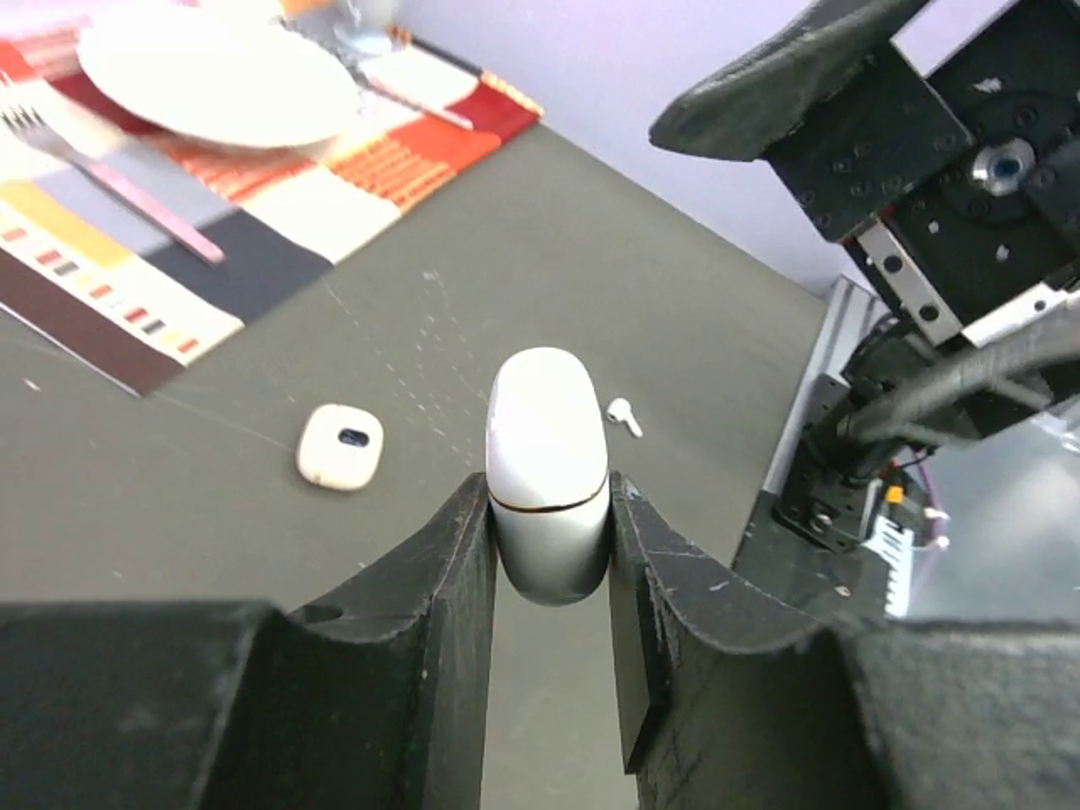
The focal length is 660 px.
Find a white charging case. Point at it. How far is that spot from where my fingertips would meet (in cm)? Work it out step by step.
Where the fingertips would meet: at (552, 491), depth ≈ 14.9 cm
White charging case: at (549, 490), depth ≈ 11.4 cm
Ahead = object depth − fingertip depth = 11.4 − 14.9 = -3.5 cm
Right of the fingertips ≈ -0.1 cm
Down from the fingertips ≈ -0.5 cm
Total distance = √(ahead² + right² + down²) = √((-3.5)² + (-0.1)² + (-0.5)²) = 3.5 cm
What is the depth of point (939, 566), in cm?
52.2
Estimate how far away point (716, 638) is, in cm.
6.4
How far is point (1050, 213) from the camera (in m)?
0.184
